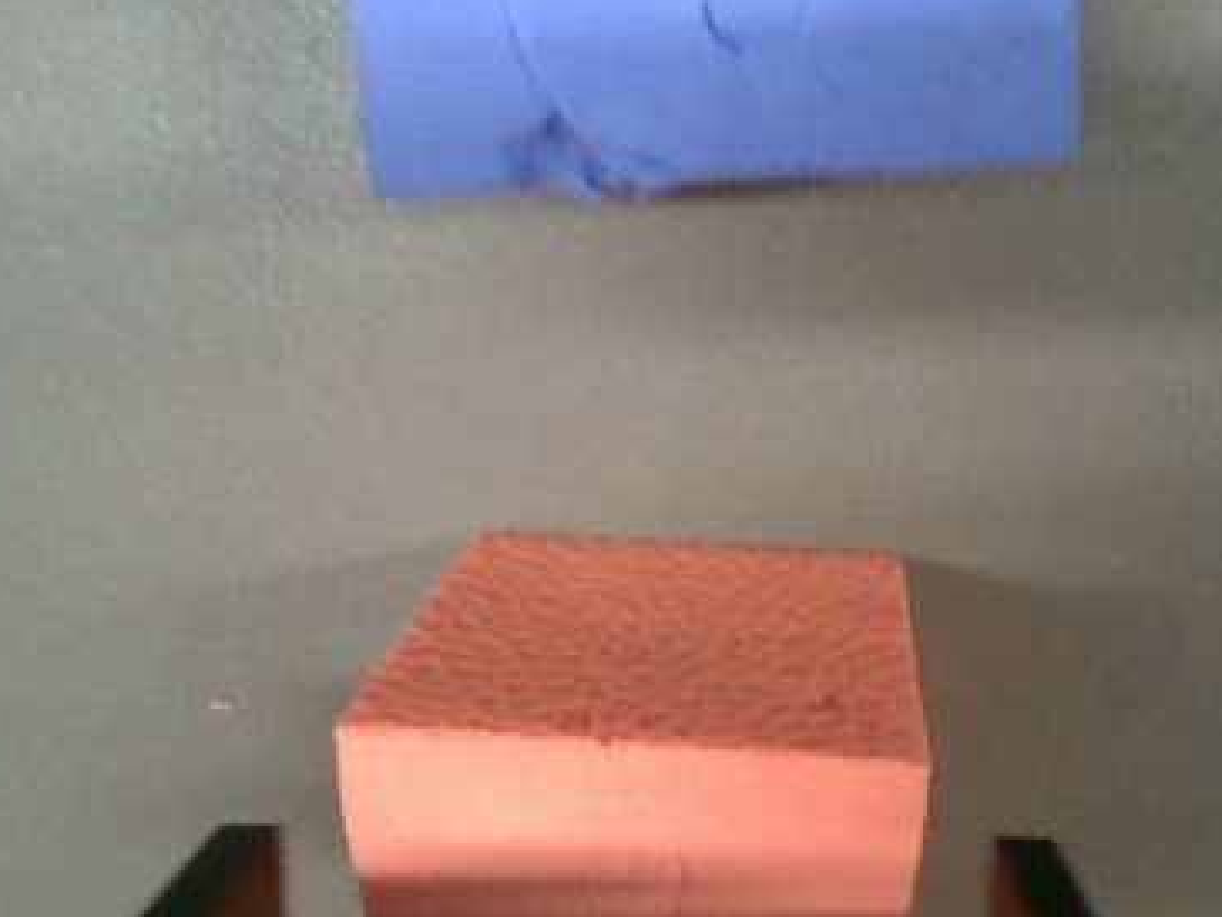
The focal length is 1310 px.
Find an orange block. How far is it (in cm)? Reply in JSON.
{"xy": [636, 767], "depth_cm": 12.7}
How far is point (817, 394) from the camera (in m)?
0.175
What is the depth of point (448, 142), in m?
0.111
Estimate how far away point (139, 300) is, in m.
0.178
